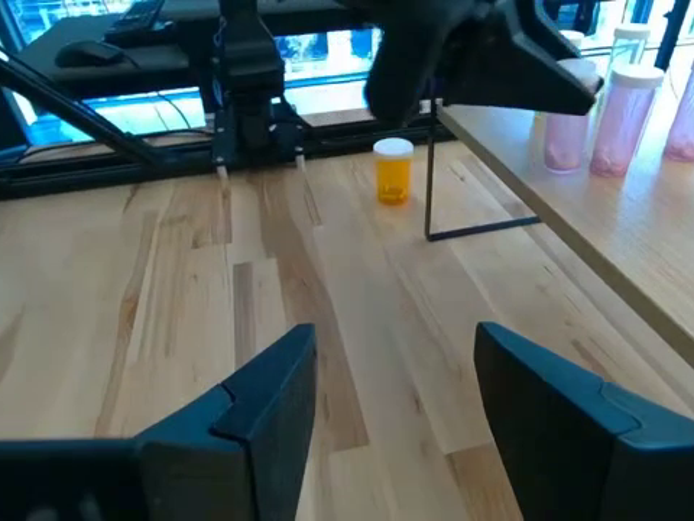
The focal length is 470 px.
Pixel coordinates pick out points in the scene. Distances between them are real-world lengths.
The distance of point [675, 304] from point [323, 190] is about 440mm.
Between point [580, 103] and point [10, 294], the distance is 507mm.
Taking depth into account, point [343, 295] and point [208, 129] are 428mm apart.
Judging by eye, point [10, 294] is 454mm from the camera.
